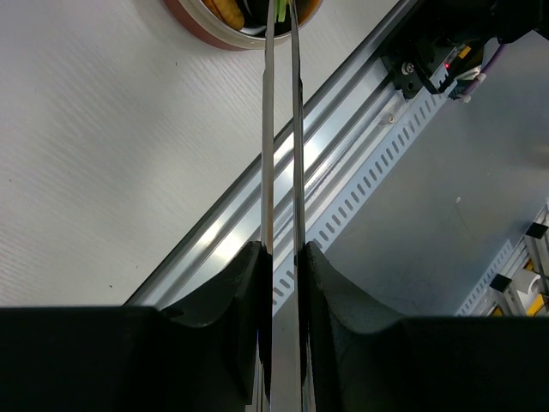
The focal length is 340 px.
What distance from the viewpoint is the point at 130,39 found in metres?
0.22

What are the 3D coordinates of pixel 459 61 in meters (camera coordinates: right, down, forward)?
(0.213, -0.171, 0.392)

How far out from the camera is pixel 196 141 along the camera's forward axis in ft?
0.88

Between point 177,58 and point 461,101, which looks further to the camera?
point 461,101

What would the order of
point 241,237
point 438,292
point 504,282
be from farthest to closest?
1. point 504,282
2. point 438,292
3. point 241,237

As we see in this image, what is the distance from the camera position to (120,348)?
3.4cm

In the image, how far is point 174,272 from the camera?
0.945 feet

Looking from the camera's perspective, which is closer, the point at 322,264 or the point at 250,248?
the point at 322,264

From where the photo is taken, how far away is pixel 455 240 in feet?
1.68

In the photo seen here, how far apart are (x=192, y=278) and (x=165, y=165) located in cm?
10.4

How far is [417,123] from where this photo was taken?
0.39 m

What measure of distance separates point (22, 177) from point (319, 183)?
24.3 centimetres

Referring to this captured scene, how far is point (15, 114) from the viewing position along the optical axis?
204mm

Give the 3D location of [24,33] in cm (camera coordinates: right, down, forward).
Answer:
(-15.0, -10.2, 19.6)

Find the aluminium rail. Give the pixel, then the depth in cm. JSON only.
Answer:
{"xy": [283, 163], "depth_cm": 31.4}

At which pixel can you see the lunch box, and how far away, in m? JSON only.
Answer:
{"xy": [202, 21], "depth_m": 0.204}

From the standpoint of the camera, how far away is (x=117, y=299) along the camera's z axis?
0.886 ft
